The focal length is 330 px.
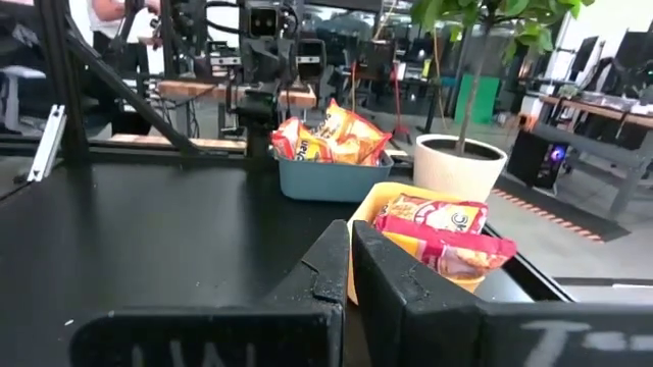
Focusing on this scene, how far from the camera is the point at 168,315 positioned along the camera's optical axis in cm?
3.6

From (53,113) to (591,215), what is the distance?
11.159 ft

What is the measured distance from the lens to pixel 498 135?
14.710 ft

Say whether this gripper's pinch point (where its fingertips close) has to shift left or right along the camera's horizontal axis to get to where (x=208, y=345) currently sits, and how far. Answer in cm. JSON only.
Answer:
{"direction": "left", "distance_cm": 2.3}

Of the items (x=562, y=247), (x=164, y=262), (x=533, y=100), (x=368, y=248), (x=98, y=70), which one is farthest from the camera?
(x=533, y=100)

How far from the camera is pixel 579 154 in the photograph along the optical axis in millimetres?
3082

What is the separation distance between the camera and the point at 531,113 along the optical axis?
4799 millimetres

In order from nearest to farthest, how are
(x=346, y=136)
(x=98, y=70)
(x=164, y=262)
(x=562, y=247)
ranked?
(x=164, y=262)
(x=346, y=136)
(x=98, y=70)
(x=562, y=247)

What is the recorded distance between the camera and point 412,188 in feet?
1.60

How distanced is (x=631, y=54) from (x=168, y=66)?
366.8 centimetres

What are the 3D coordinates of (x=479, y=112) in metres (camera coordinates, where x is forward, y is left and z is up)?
(4.956, -2.304, 1.073)

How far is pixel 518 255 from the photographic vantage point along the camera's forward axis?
46.6 centimetres

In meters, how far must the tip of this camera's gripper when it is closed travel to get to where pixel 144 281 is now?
0.34

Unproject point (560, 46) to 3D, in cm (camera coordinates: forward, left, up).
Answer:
(398.1, -284.9, 166.8)

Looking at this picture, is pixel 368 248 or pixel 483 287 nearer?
pixel 368 248

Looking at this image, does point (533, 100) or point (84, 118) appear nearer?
point (84, 118)

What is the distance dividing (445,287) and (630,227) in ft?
11.19

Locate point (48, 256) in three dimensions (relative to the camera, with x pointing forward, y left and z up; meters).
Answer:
(0.385, 0.323, -0.084)

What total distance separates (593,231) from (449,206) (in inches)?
107.08

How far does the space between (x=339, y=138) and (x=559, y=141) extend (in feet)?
10.55

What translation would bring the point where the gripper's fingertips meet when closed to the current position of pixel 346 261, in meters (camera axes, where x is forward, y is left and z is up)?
(-0.032, 0.006, 0.001)

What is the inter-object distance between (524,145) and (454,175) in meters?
3.35

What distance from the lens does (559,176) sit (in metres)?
3.15

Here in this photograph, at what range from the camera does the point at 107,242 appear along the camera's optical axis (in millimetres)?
421

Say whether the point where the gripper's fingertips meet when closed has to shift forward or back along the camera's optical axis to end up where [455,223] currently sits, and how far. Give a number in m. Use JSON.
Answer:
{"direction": "forward", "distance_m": 0.297}

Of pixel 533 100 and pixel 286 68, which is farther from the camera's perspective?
pixel 533 100

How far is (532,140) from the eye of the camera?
3.18 m
